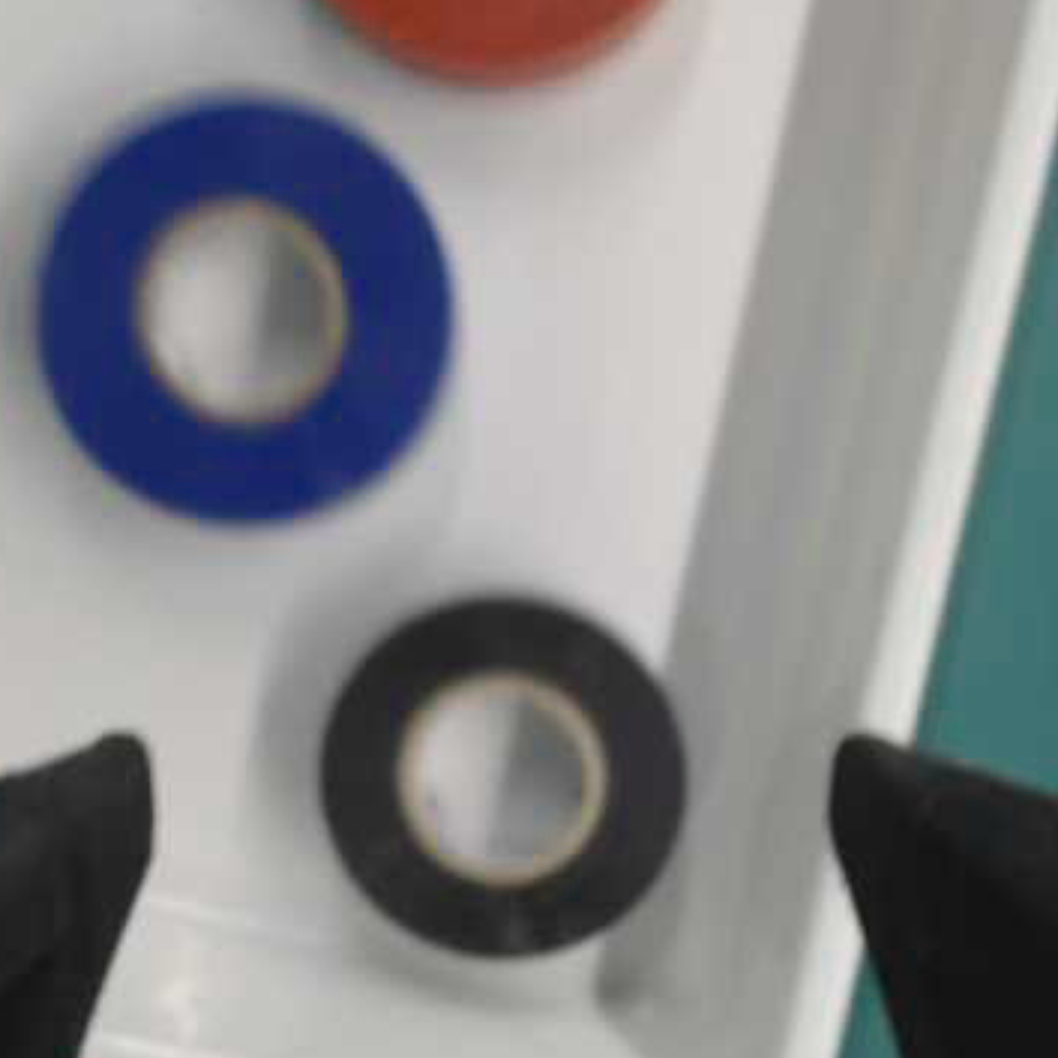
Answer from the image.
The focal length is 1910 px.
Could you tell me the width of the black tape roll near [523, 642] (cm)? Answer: Probably around 6.5 centimeters.
